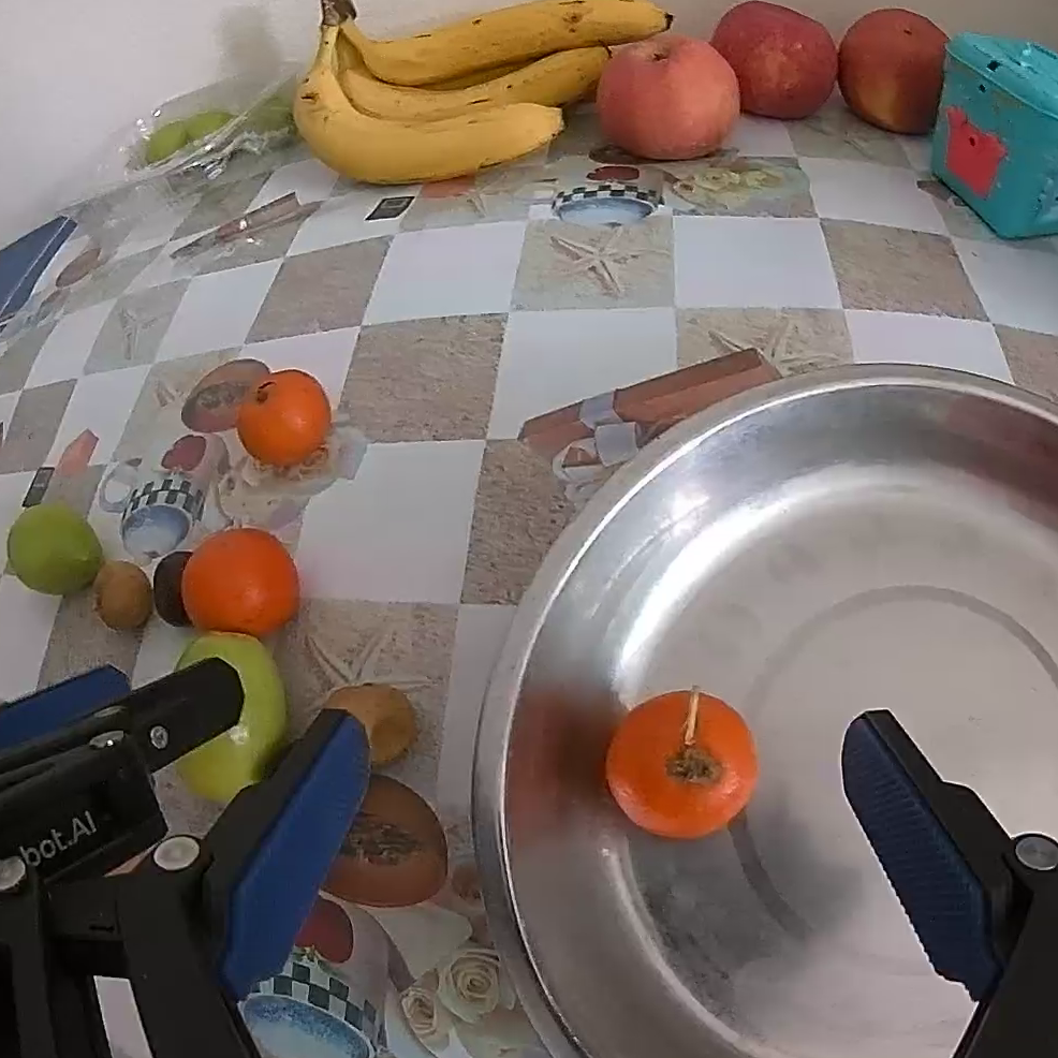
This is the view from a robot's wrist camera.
**Question:** In the frame, is the dark round fruit at column 165, row 583 to the right or to the left of the brown fruit at column 380, row 709?
**Answer:** left

**Question:** The dark round fruit at column 165, row 583 doesn't move. Which way, right or left, does the steel bowl at column 928, row 544 need to travel in the image to reach it?
**Answer:** left

**Question:** Is the small orange at column 678, row 763 narrow enough to fit between fingers with a 5 centimeters opening? Answer yes or no.
**Answer:** yes

**Question:** Compared to the small orange at column 678, row 763, is the dark round fruit at column 165, row 583 more to the left or to the right in this photo?
**Answer:** left

